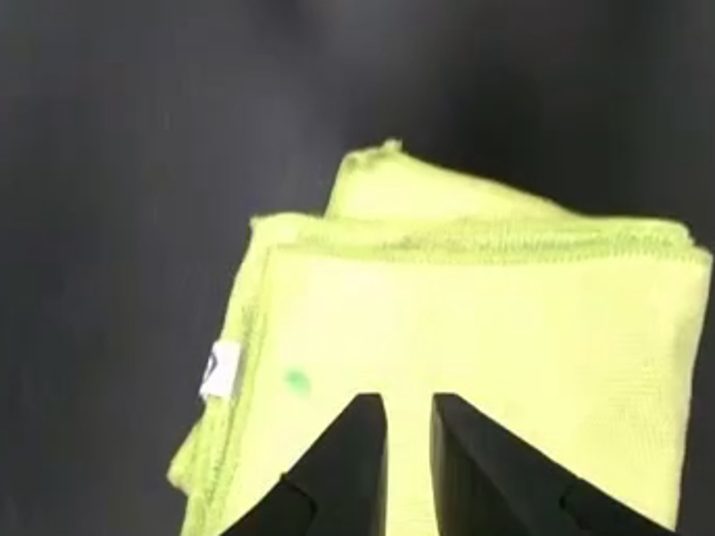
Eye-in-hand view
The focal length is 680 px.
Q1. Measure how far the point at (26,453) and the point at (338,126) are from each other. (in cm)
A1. approx. 17.8 centimeters

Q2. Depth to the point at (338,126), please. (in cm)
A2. approx. 29.0 centimeters

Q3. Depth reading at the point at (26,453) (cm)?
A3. approx. 24.2 centimeters

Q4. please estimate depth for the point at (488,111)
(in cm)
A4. approx. 28.3 centimeters

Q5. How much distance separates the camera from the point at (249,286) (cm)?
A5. approx. 25.4 centimeters

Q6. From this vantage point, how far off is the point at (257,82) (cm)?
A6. approx. 30.7 centimeters

